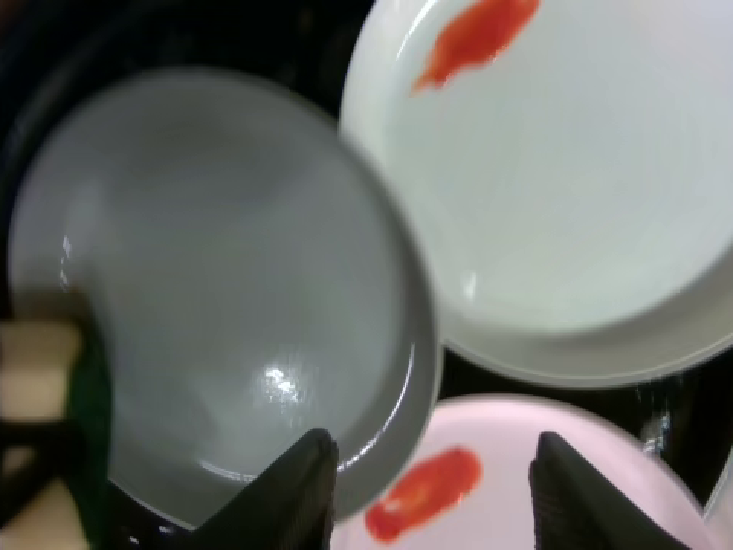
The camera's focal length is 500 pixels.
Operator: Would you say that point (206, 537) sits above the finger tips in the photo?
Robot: No.
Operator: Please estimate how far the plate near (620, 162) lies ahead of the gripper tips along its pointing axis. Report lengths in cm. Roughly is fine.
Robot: 13 centimetres.
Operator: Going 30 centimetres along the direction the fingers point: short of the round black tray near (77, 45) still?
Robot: No.
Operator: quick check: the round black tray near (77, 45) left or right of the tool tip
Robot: Left.
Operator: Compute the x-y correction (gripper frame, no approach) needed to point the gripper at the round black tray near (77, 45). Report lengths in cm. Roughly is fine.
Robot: Left: 15 centimetres, then up: 7 centimetres.
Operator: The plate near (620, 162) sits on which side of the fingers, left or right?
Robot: Right.
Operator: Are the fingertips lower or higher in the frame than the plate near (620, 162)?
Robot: Lower.
